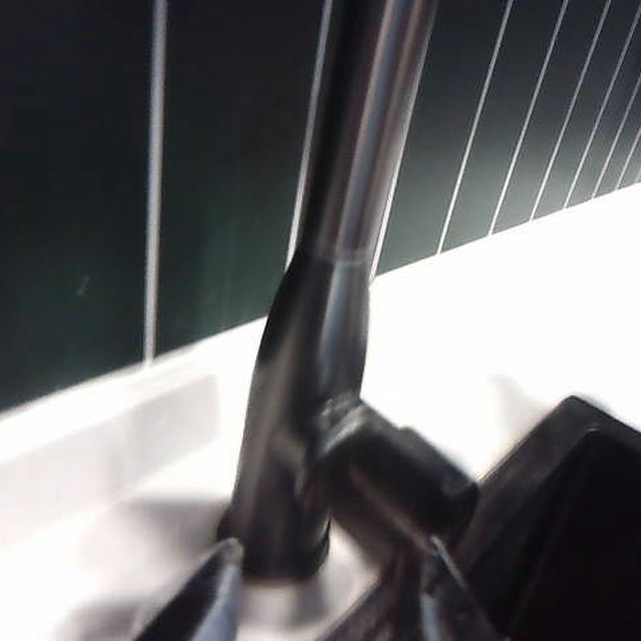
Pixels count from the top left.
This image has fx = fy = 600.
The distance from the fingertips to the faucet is 110 mm.
